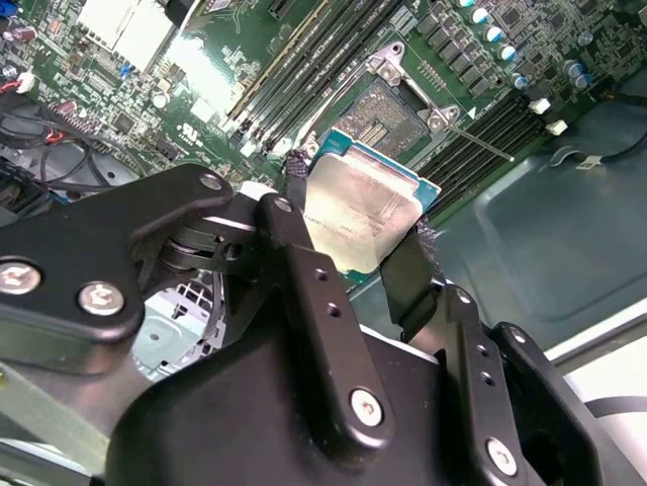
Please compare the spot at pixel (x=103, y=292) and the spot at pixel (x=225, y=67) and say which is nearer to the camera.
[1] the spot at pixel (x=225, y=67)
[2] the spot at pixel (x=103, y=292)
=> 2
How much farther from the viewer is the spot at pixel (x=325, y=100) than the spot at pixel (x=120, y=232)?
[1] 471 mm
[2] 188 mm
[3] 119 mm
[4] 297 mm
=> 2
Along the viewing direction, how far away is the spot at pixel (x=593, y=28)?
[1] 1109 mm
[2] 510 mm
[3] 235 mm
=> 3
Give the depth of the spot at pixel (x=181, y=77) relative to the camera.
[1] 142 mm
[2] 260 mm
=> 2
